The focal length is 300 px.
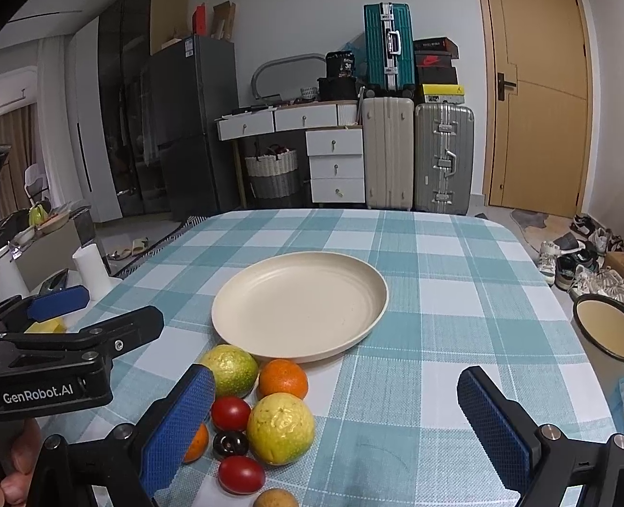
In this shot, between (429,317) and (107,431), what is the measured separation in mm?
378

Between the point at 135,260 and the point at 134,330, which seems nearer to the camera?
the point at 134,330

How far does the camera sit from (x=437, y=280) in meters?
0.381

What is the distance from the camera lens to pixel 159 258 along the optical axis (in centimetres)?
55.1

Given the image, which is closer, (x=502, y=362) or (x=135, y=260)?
(x=502, y=362)

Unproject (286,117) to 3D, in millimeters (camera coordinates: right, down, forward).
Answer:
(-181, -918, 1834)

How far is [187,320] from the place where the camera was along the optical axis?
35.7 centimetres

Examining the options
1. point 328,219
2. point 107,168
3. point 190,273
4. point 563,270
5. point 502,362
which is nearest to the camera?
point 502,362

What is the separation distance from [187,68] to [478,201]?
2.524 m

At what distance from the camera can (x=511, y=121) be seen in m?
1.766

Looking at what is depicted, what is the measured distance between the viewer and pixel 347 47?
186.3 cm

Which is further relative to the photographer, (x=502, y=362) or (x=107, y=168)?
(x=107, y=168)

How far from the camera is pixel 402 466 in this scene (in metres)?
0.162

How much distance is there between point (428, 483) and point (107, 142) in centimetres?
345.7

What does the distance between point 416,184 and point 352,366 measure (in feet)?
5.812

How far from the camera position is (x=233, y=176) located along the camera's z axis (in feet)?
7.389

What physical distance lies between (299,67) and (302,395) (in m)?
2.404

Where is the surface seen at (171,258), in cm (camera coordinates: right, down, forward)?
(-28.2, 0.3, 54.5)

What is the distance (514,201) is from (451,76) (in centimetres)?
116.9

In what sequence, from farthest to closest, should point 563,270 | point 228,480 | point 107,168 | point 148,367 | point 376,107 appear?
1. point 107,168
2. point 376,107
3. point 563,270
4. point 148,367
5. point 228,480

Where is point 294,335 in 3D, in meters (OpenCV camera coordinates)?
(-0.019, 0.088, 0.309)

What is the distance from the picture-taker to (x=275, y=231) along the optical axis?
595 millimetres

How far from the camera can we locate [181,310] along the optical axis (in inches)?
14.93
